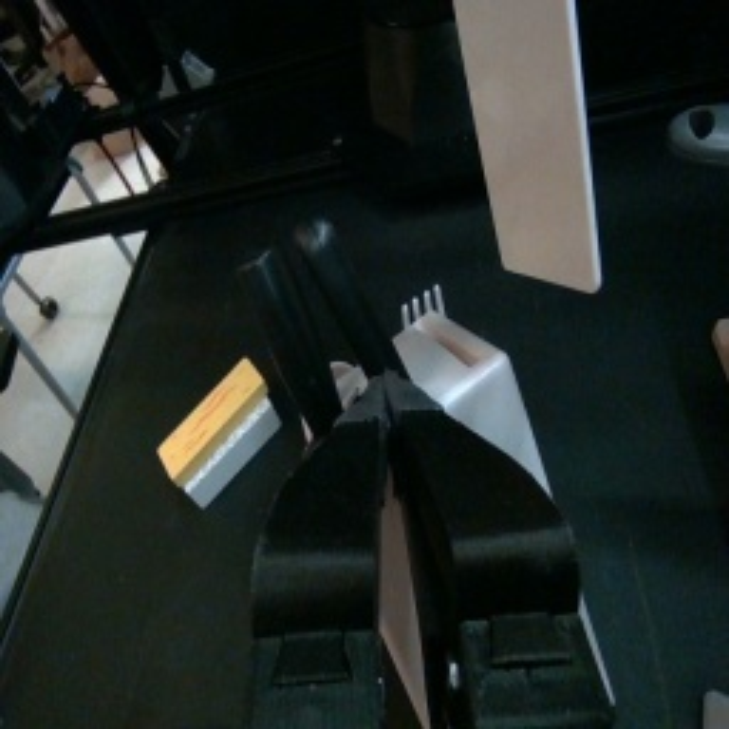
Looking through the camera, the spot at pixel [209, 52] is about 67 centimetres away.
